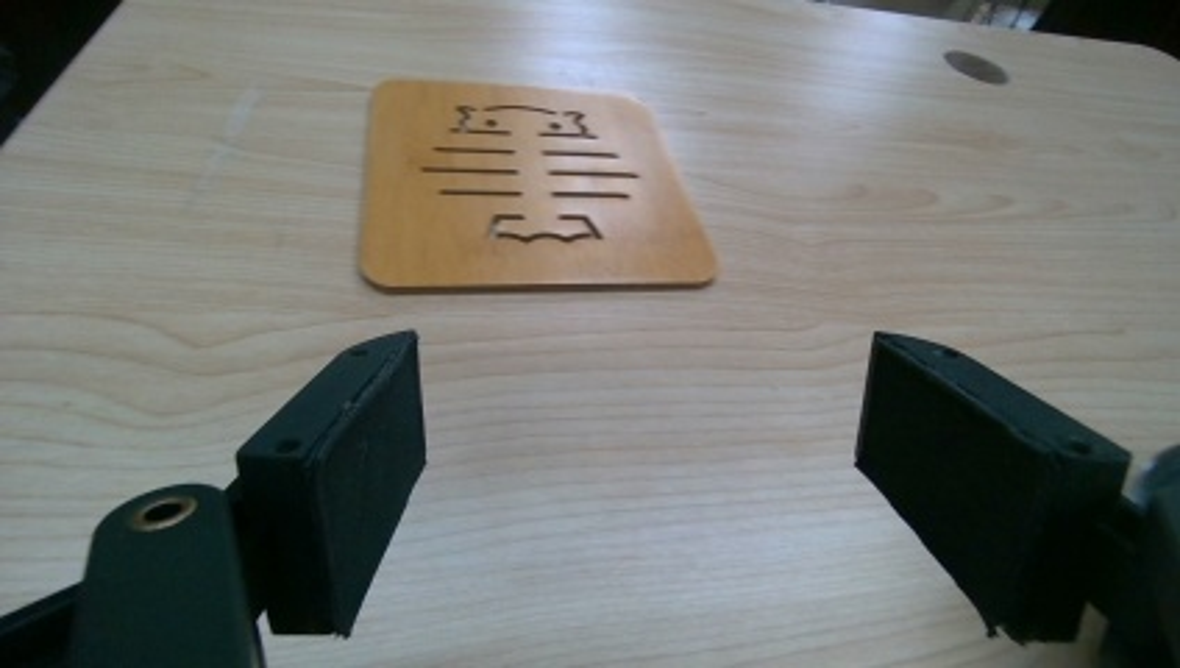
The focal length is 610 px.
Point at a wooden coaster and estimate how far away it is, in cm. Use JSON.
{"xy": [527, 196], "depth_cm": 25.8}
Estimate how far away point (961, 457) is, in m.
0.077
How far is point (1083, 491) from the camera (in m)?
0.065
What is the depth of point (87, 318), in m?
0.190
